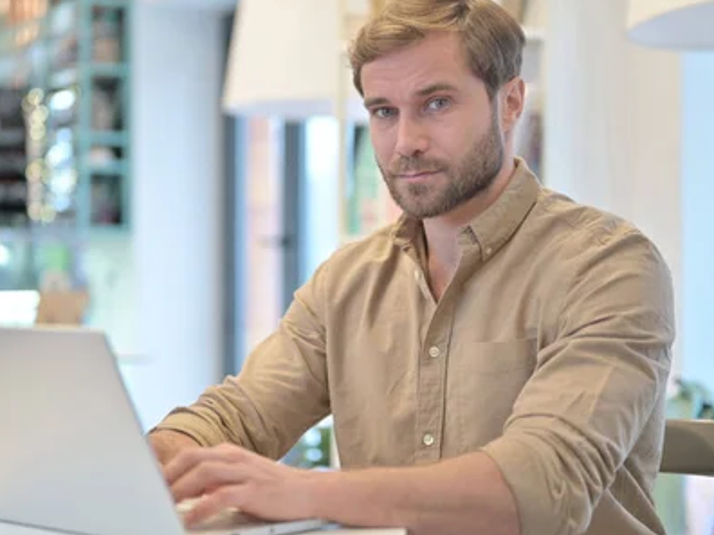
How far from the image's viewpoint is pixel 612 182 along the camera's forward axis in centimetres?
378

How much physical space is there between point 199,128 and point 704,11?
230 inches

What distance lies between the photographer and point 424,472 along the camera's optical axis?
52.4 inches

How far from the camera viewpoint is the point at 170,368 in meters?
8.25

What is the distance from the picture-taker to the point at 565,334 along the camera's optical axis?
156 cm

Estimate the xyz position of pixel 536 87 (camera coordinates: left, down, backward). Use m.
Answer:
(-0.46, -0.46, -3.69)

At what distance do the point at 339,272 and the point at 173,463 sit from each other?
550 mm

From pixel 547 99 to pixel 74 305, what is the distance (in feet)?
4.83

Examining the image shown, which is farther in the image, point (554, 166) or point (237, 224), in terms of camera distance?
point (237, 224)

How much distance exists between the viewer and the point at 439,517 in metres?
1.32

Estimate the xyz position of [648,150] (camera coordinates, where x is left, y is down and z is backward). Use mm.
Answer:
(-736, -296, -3678)

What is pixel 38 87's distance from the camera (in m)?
9.59

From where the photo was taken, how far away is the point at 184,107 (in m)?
8.40

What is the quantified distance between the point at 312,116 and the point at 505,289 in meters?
3.40

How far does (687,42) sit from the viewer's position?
2887 mm

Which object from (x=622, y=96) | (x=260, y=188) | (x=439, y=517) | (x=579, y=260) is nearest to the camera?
(x=439, y=517)

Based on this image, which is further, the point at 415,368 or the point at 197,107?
the point at 197,107

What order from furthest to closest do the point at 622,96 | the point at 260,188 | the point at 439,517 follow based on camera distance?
the point at 260,188 → the point at 622,96 → the point at 439,517

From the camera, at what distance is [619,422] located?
4.76 ft

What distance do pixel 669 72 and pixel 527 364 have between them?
7.02 feet

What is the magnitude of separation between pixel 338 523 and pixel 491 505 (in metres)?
0.14

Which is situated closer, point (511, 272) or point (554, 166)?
point (511, 272)

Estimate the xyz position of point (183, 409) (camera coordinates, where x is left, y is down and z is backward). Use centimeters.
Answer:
(21, 17, -173)
